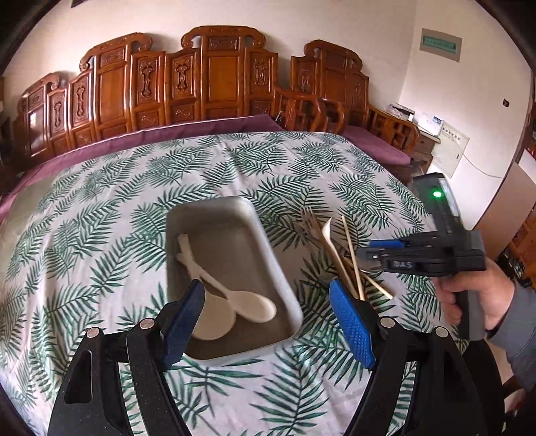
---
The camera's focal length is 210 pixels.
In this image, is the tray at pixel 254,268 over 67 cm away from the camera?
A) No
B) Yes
A
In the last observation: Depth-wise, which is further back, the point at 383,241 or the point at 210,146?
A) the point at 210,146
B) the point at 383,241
A
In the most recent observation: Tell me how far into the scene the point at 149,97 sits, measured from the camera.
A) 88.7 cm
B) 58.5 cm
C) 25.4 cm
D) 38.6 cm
A
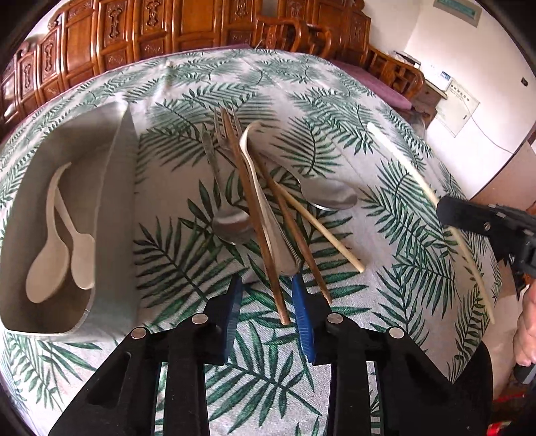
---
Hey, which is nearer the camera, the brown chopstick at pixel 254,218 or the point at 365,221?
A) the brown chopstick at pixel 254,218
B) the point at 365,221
A
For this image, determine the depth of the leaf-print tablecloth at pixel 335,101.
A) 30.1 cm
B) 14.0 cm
A
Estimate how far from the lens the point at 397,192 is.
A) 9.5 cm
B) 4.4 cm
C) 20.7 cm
C
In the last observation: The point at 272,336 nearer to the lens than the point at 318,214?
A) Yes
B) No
A
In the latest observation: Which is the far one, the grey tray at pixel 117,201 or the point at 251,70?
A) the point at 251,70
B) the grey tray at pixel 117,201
A
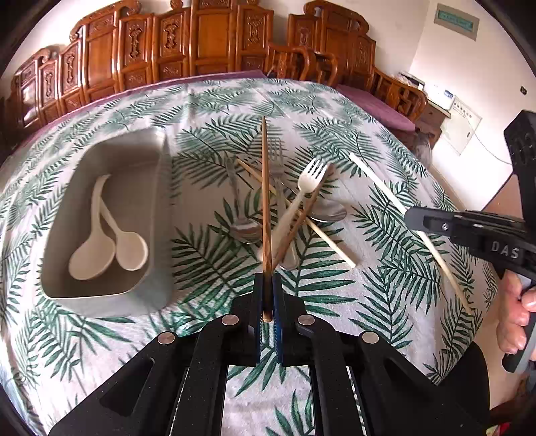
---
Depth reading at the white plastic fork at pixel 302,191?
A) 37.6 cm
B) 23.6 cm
B
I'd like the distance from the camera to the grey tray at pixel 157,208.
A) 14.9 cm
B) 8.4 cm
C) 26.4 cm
A
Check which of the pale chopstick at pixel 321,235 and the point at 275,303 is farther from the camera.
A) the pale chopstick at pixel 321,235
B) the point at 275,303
A
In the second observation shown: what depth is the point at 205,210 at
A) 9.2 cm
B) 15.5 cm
B
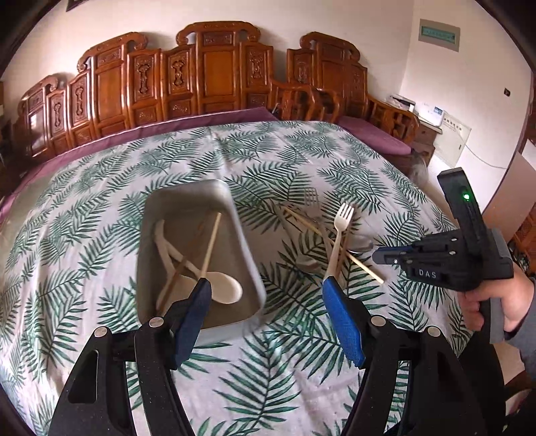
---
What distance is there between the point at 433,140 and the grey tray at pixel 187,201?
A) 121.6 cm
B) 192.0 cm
B
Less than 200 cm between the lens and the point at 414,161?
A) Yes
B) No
A
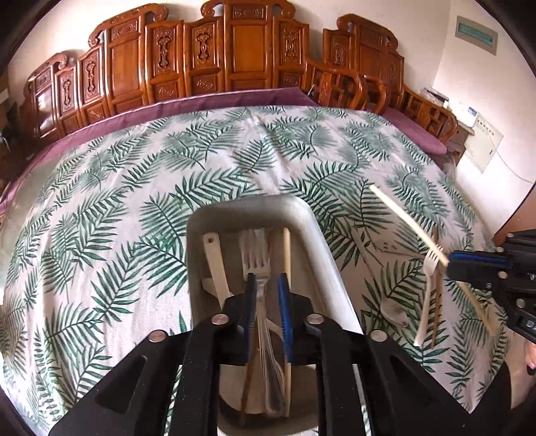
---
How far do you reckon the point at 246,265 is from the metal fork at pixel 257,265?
1.1 cm.
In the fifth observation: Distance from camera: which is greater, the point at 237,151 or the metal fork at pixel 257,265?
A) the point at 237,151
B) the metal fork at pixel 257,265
A
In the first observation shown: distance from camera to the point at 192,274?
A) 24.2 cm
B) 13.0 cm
A
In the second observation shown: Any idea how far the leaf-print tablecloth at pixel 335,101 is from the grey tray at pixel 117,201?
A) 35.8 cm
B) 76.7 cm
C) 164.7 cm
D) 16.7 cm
A
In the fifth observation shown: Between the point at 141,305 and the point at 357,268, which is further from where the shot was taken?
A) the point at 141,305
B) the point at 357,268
B
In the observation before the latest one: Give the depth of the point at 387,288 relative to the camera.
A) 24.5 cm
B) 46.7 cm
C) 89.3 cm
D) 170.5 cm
A
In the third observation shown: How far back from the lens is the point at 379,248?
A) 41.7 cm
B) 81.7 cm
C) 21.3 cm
C
